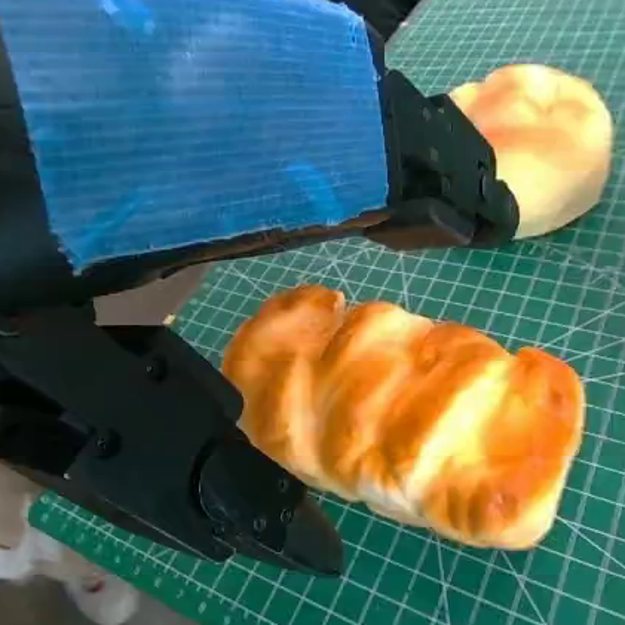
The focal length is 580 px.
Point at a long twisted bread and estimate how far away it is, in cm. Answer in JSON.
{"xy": [413, 413], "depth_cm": 15.2}
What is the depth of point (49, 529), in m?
0.206
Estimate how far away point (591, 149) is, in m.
0.215
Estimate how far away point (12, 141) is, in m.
0.049
